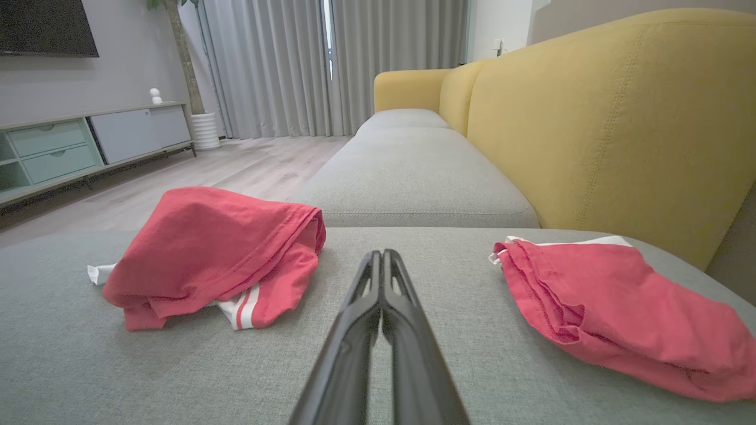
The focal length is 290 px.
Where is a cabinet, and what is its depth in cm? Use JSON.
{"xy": [71, 147], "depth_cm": 166.8}
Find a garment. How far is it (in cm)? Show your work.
Pixel: (213, 254)
Edges: (213, 188), (214, 302)
Apparent span = √((214 − 213)² + (302 − 188)²) = 114 px
True span ≈ 10.9 cm
Depth = focal length × true span ÷ apparent span = 290 × 10.9 ÷ 114 = 27.7 cm
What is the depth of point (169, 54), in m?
2.733
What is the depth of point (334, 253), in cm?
36.2
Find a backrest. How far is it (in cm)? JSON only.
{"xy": [621, 118], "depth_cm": 44.8}
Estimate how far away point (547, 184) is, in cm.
60.7
